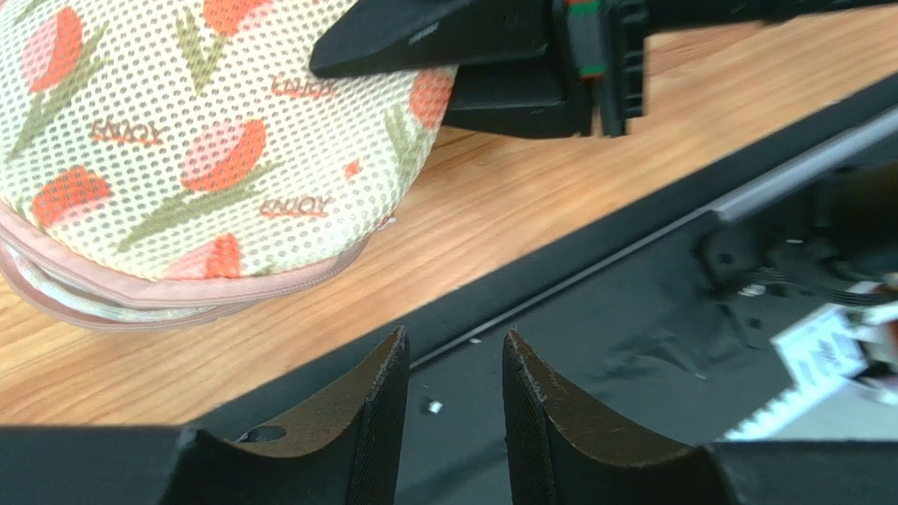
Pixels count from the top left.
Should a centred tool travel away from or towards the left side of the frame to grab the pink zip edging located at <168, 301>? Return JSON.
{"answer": "towards"}

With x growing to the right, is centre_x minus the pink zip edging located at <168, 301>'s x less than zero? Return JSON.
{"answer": "no"}

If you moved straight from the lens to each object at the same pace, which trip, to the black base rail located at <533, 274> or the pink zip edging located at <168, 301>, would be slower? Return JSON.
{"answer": "the black base rail"}

